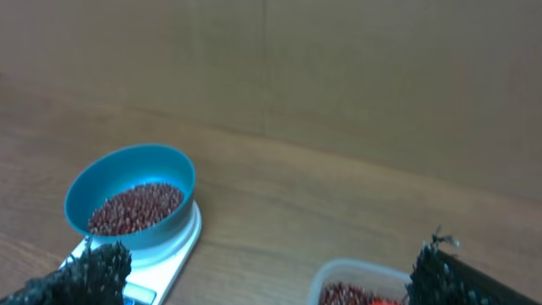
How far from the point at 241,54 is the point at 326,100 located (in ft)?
0.587

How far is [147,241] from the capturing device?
0.377 meters

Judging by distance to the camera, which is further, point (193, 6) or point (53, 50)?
point (53, 50)

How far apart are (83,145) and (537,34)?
799 mm

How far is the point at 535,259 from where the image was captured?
0.442 m

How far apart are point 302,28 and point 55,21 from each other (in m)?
0.564

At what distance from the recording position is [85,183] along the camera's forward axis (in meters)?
0.421

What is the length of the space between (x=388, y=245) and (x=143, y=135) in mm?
540

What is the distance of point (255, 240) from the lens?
0.461 m

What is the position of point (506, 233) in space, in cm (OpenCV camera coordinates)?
(38.9, 13.3, 47.7)

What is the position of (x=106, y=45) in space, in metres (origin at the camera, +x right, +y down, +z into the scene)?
(-0.360, -0.234, 0.647)

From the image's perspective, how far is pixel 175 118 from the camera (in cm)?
70.5

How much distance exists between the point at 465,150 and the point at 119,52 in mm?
718

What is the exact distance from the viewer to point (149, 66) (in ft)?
2.101

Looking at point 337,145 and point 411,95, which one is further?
point 337,145

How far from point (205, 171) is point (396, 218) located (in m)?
0.356

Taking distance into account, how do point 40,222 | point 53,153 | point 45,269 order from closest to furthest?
point 45,269 < point 40,222 < point 53,153

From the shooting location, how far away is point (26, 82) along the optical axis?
0.829 m

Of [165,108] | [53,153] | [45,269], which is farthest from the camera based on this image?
[165,108]

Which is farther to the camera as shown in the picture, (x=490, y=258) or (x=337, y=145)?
(x=337, y=145)

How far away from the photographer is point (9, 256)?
1.424 ft

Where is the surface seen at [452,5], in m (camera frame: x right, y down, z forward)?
(0.243, -0.197, 0.389)

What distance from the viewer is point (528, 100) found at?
42.9cm
